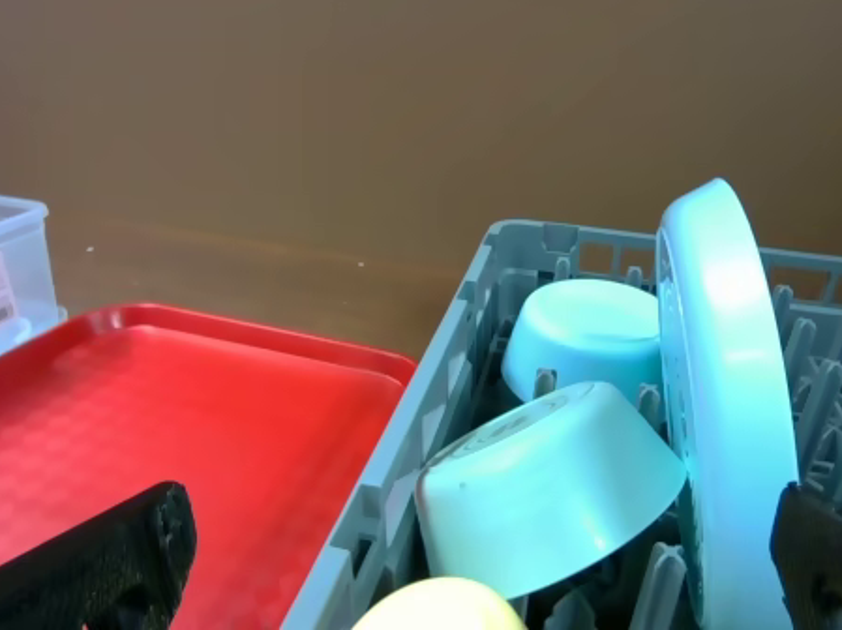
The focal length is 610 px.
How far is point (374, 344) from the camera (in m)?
0.51
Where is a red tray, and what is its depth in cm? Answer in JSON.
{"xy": [158, 394], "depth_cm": 41.7}
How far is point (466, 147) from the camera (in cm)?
60.3
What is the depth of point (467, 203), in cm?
62.4
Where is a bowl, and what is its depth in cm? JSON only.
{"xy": [554, 482], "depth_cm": 21.0}
